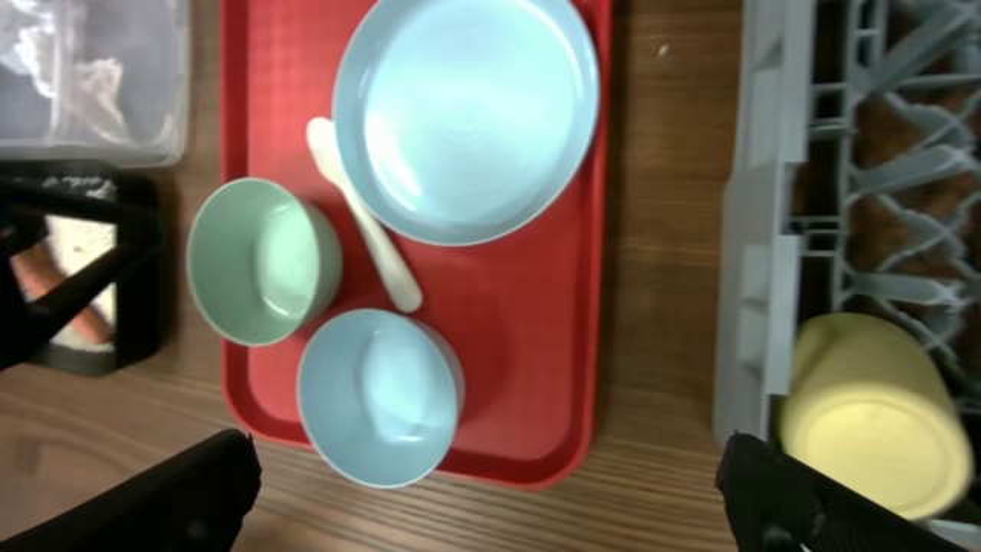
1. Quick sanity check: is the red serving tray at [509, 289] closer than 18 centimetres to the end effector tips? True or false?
false
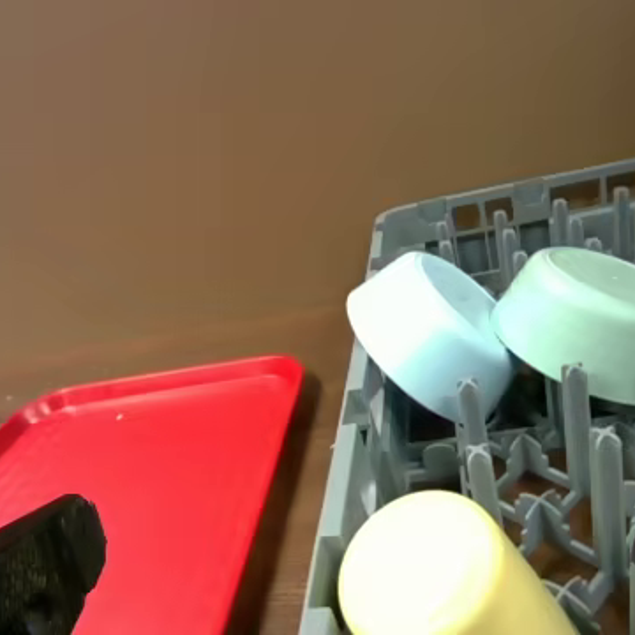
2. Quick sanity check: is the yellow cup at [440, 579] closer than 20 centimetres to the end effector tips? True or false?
true
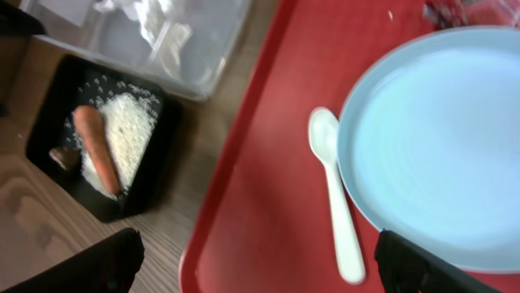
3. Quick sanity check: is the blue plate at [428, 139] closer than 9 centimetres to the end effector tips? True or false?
false
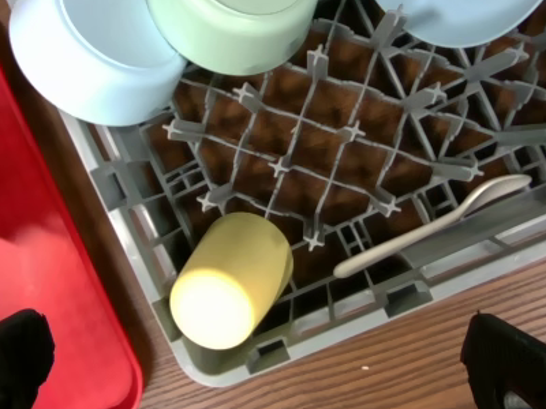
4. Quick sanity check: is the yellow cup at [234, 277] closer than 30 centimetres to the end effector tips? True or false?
true
